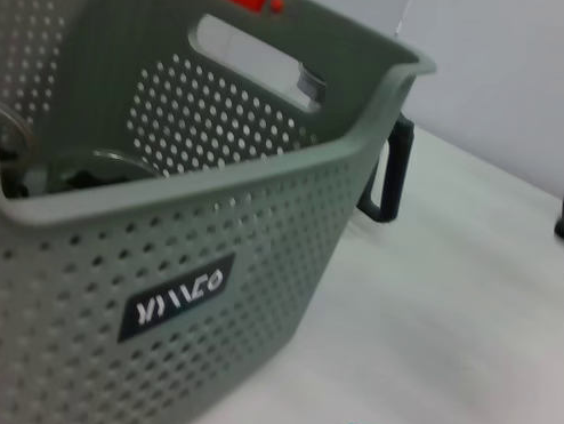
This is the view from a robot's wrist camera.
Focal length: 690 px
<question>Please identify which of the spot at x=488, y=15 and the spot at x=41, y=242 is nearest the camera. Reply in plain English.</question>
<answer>That's the spot at x=41, y=242.</answer>
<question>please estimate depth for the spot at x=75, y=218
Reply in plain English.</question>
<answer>19.3 cm, roughly.</answer>
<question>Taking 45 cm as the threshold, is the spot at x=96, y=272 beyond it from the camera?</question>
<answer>No.</answer>
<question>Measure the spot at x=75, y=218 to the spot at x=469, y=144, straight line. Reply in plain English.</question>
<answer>~85.0 cm</answer>
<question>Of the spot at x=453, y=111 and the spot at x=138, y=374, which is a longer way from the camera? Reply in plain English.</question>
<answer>The spot at x=453, y=111.</answer>
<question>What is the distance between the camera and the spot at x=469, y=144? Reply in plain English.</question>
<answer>It's 97.4 cm away.</answer>
